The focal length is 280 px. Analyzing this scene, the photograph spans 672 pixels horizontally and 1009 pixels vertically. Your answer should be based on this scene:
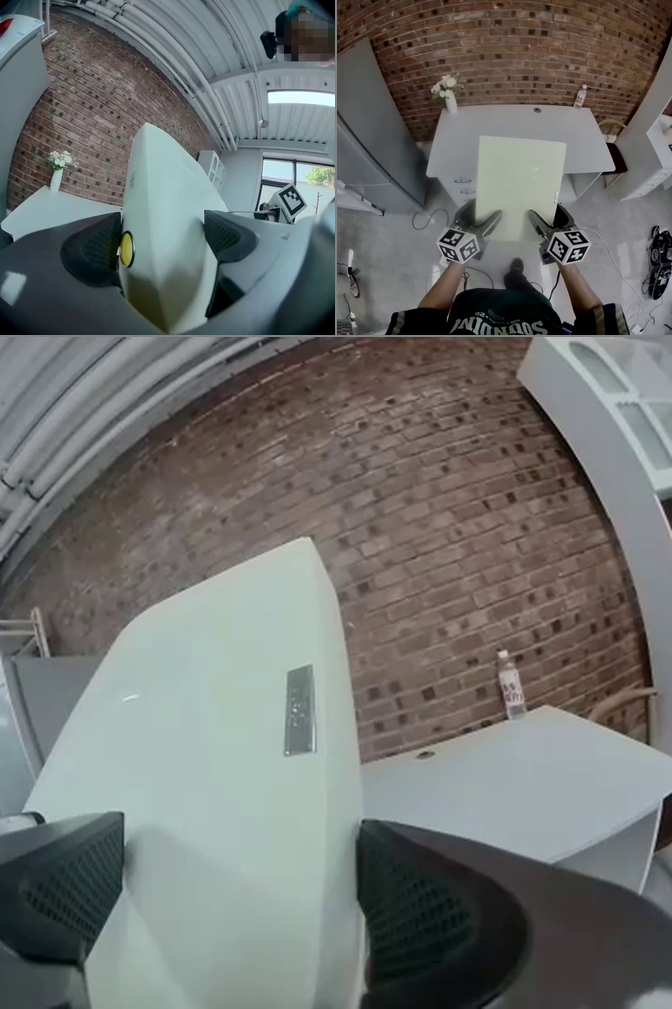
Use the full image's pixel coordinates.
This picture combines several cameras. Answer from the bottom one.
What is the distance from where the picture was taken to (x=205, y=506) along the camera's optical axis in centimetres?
98.8

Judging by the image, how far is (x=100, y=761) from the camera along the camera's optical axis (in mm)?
97

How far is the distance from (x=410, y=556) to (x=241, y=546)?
0.613m

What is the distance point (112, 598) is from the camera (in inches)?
41.00

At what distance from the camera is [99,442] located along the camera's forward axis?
0.787m

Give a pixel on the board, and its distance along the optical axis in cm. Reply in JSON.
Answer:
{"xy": [224, 856], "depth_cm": 7.0}

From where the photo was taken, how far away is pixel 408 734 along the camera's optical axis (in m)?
1.021

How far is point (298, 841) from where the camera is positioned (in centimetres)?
7.1

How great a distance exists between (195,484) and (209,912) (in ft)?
4.558

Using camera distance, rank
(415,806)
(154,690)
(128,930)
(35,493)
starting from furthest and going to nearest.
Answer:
(35,493) → (415,806) → (154,690) → (128,930)

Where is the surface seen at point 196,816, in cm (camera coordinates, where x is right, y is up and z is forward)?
(-4.5, -5.0, 8.0)

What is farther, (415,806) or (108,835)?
(415,806)

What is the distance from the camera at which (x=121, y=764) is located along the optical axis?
3.73 inches

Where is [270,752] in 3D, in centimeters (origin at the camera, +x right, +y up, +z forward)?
(-2.1, -2.8, 9.3)

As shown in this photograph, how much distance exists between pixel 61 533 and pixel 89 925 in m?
1.987

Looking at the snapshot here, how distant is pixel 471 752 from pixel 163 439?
5.932ft

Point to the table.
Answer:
[521,760]

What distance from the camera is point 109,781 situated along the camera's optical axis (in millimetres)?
90

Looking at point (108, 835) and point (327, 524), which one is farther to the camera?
point (327, 524)
